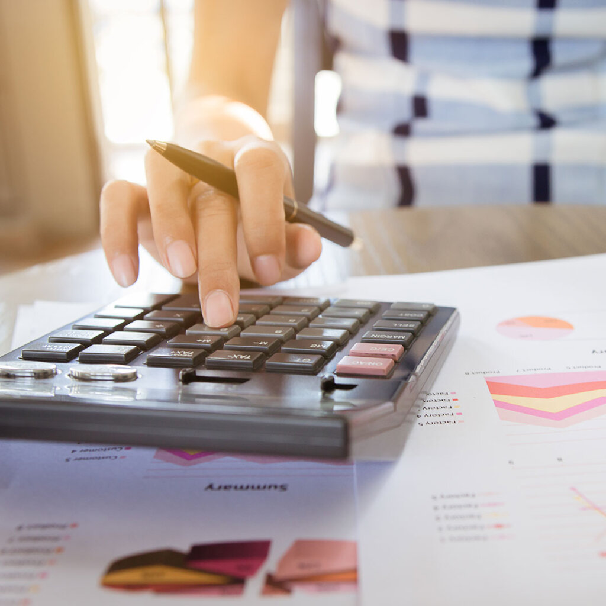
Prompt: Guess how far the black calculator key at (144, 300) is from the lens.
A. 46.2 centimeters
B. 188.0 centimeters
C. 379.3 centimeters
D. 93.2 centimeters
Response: A.

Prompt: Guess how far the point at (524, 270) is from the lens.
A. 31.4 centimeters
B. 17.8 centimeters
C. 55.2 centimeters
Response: C.

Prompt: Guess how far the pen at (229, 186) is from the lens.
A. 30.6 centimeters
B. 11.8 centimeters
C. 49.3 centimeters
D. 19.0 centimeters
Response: C.

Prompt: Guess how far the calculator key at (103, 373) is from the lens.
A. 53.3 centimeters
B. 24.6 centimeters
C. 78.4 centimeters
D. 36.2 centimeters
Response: D.

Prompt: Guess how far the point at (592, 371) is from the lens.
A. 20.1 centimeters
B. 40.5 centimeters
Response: B.

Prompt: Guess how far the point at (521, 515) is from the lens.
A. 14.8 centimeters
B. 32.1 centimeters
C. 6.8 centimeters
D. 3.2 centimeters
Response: B.

